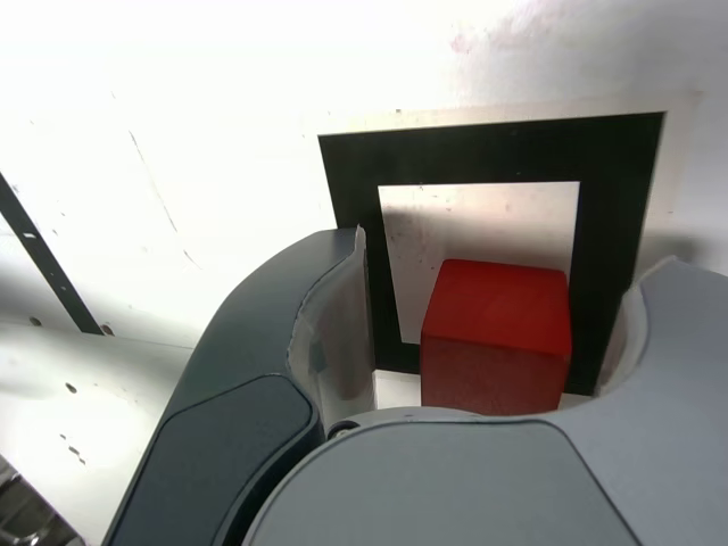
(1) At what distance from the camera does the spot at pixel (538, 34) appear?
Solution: ~4.3 in.
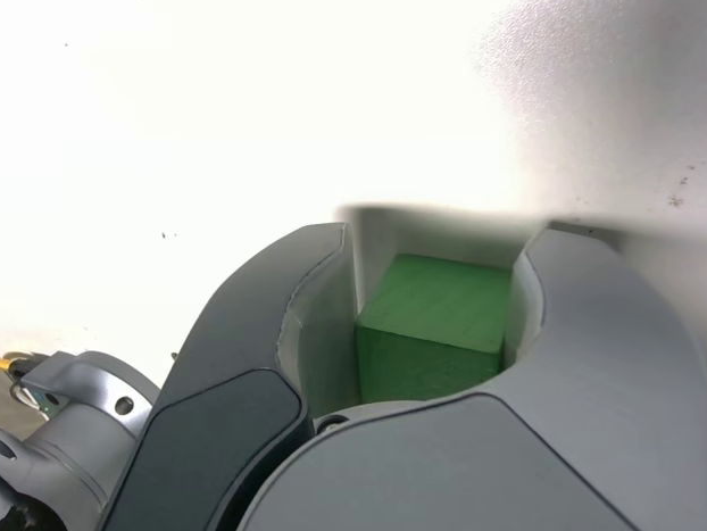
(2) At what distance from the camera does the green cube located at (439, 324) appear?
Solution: ~4.7 in.
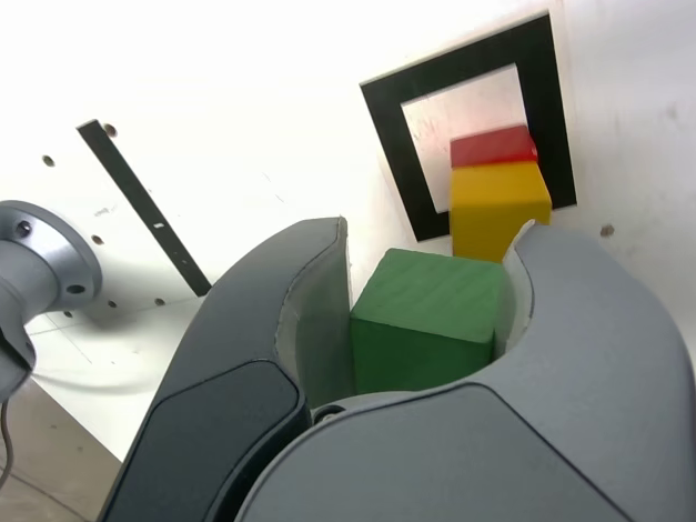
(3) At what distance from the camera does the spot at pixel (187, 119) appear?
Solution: ~10.6 in.
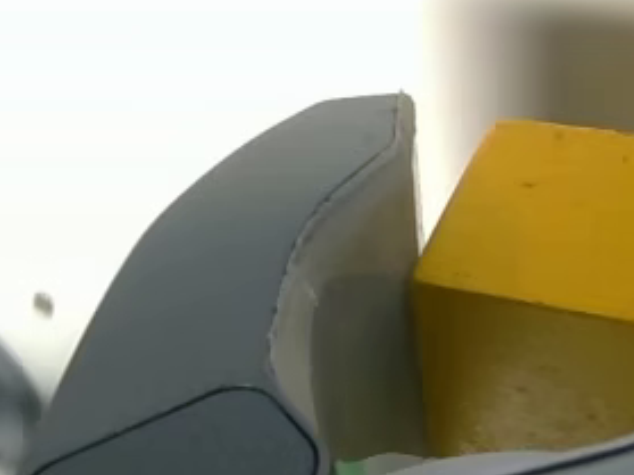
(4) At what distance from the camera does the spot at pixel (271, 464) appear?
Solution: ~2.8 in.
